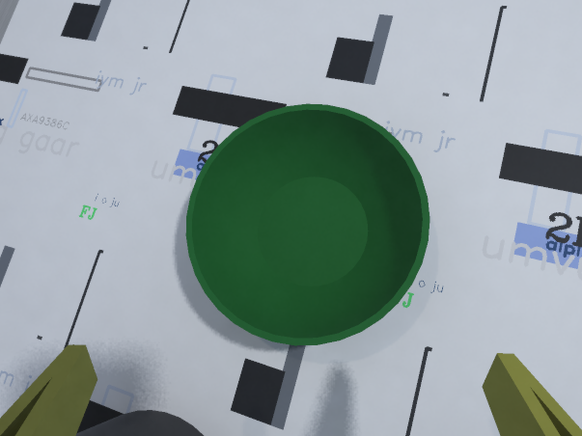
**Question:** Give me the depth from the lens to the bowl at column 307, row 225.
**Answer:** Roughly 21.9 centimetres.

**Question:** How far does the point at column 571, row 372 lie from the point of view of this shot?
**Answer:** 18.5 centimetres, roughly.

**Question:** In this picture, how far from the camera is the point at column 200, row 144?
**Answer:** Around 24.5 centimetres.

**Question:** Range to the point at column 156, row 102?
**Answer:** It's about 25.7 centimetres away.

